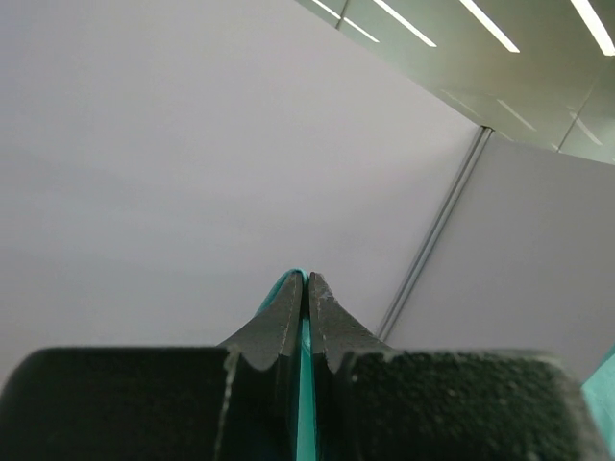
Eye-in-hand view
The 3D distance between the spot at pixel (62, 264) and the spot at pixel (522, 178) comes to 38.4 in.
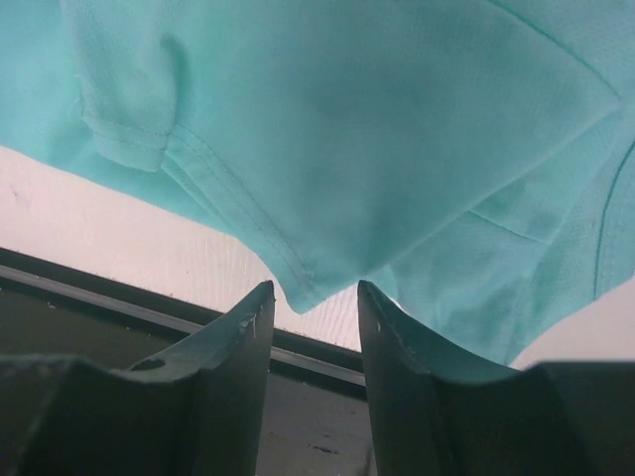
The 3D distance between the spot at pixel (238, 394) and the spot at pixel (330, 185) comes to 3.6 in.
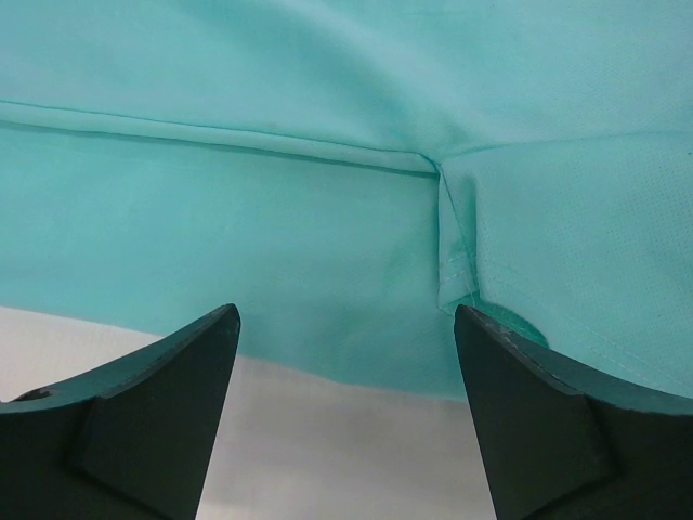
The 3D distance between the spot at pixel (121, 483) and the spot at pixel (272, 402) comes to 3.9 in.
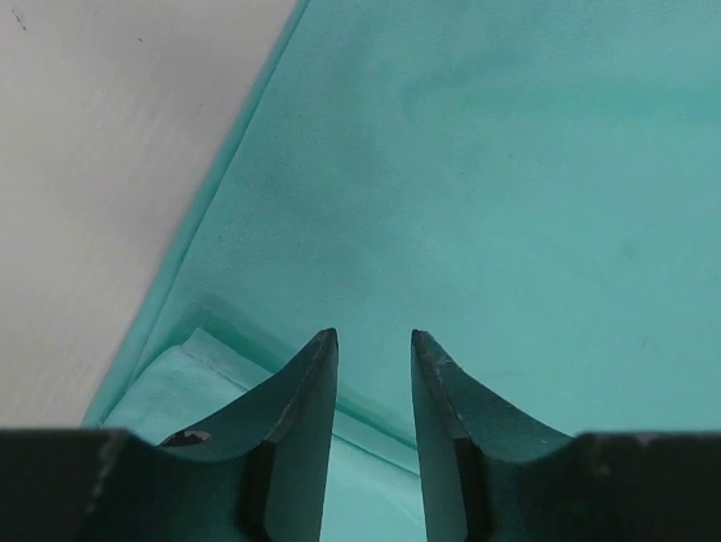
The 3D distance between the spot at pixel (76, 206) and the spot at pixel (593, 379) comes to 7.9 in.
